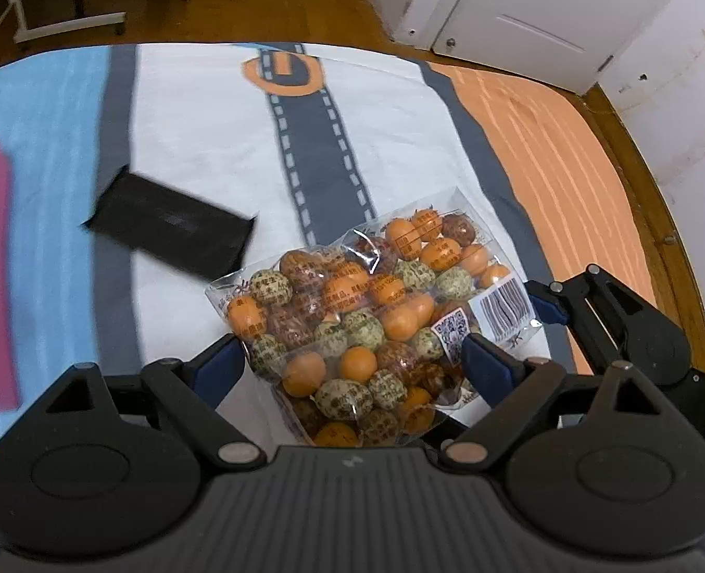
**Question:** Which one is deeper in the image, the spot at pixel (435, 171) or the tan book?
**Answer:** Not in this picture.

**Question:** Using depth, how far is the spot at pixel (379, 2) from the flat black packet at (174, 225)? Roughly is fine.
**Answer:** 54 inches.

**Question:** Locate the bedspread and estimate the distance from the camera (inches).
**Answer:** (200, 99), 12 inches

